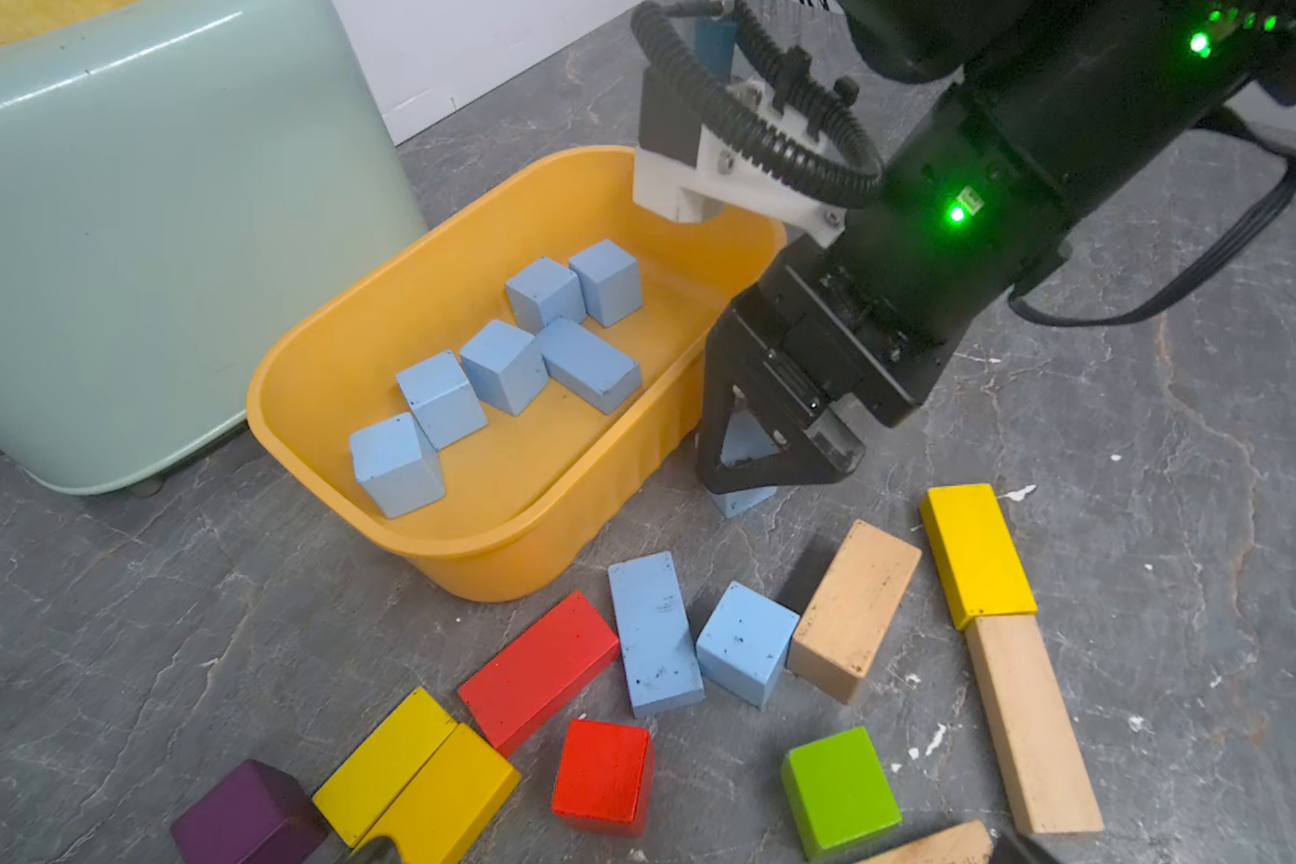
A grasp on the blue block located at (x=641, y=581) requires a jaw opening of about 2.8 centimetres.
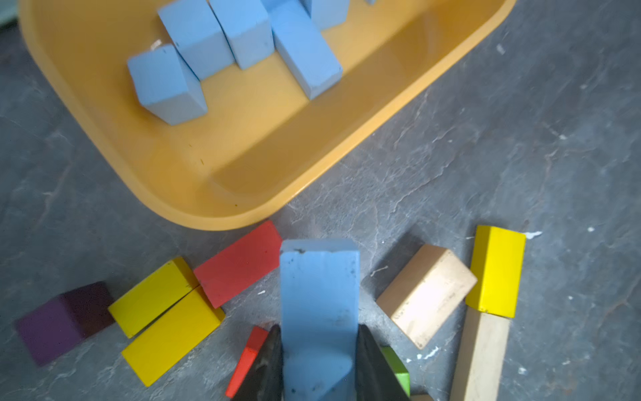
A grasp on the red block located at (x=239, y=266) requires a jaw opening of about 2.9 centimetres.
